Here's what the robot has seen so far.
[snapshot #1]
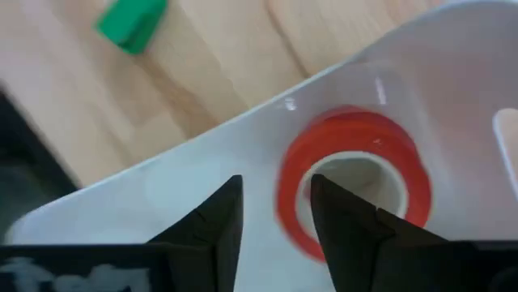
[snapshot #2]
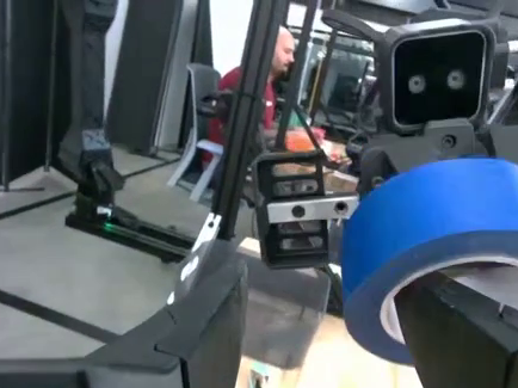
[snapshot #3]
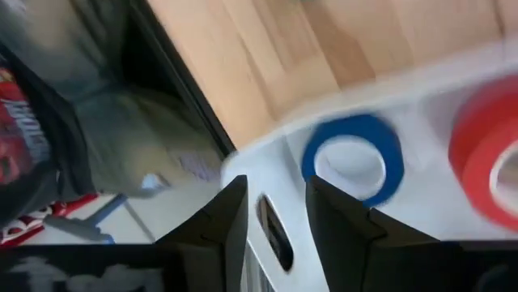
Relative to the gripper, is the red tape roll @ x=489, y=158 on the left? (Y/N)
N
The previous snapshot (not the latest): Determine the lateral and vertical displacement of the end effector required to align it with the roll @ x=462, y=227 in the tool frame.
2.6 centimeters to the right; 2.3 centimeters up
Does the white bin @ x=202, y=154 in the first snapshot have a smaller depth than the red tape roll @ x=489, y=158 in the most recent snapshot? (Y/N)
N
